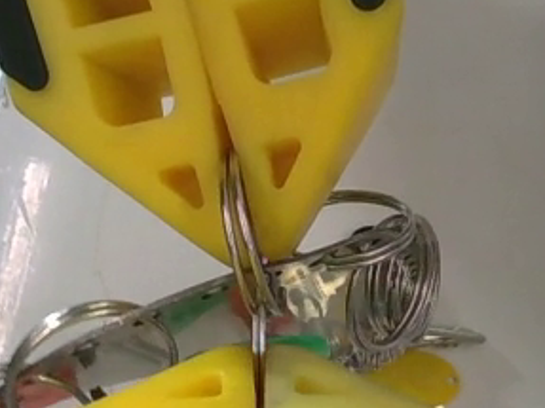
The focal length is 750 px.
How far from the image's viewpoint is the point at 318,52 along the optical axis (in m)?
0.100

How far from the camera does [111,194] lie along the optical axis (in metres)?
0.305

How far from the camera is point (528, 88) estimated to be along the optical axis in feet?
1.086

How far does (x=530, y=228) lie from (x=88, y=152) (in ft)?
0.814

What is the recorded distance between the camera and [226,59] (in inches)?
3.58

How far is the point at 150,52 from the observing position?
94 millimetres

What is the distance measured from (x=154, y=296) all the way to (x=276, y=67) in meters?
0.202

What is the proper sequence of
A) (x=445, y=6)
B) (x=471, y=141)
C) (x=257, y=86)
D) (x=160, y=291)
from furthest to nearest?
(x=445, y=6) → (x=471, y=141) → (x=160, y=291) → (x=257, y=86)

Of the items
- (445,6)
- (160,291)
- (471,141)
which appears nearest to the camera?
(160,291)

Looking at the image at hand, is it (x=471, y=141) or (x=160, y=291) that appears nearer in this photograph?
(x=160, y=291)

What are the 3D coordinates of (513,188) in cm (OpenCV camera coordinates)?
(10.0, -0.7, 31.3)

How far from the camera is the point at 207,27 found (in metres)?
0.090

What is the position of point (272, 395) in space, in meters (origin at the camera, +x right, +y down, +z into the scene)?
(0.000, 0.020, 0.079)

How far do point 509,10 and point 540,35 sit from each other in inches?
0.72

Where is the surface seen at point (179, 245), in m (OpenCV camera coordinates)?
(-0.037, 0.016, 0.298)

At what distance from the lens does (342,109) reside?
92mm

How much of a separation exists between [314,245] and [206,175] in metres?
0.210

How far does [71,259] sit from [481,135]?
0.584 feet

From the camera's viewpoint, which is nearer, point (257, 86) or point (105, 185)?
point (257, 86)

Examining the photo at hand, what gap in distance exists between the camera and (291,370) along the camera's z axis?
86 mm

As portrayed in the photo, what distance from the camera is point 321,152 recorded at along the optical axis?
94mm
